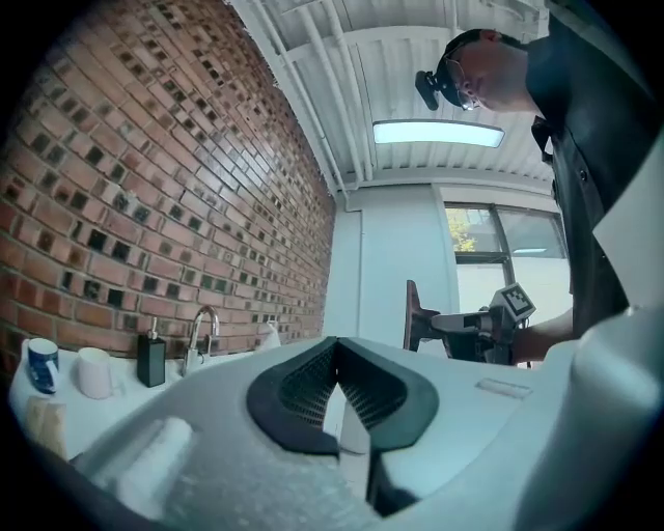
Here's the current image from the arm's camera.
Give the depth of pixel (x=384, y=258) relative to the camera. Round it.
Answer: About 1.7 m.
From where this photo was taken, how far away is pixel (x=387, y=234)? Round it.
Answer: About 1.8 m.
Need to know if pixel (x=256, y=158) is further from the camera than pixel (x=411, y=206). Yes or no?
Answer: No.
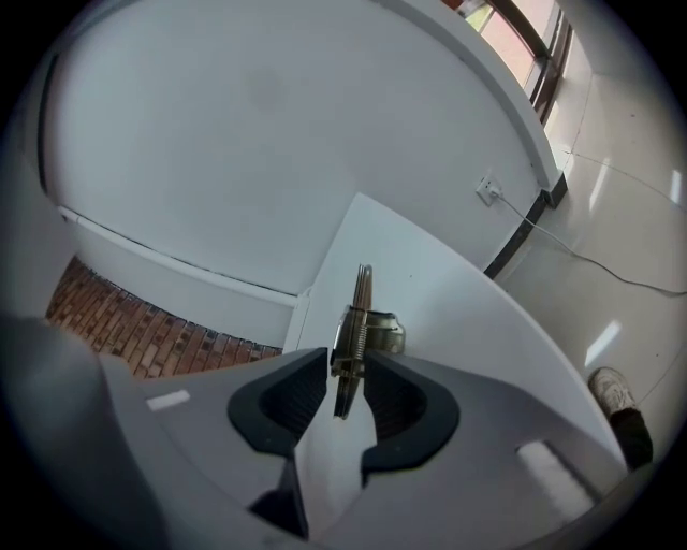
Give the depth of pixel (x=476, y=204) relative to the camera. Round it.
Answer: About 0.4 m.
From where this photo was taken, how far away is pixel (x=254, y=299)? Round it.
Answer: About 0.5 m.
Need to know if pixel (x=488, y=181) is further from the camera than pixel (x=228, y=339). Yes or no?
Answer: No.
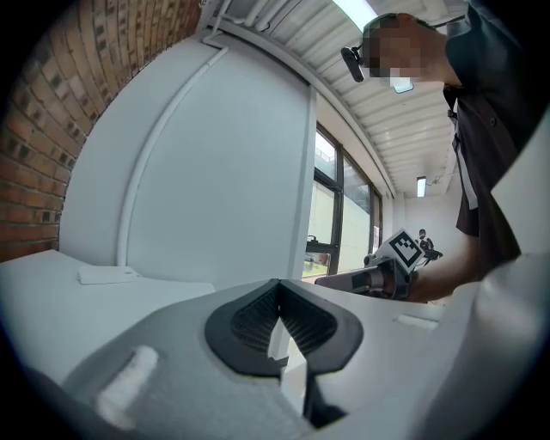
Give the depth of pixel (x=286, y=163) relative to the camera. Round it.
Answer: About 0.8 m.
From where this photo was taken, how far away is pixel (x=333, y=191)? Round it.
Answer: About 1.7 m.
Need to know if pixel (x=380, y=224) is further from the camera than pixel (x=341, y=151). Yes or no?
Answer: Yes.
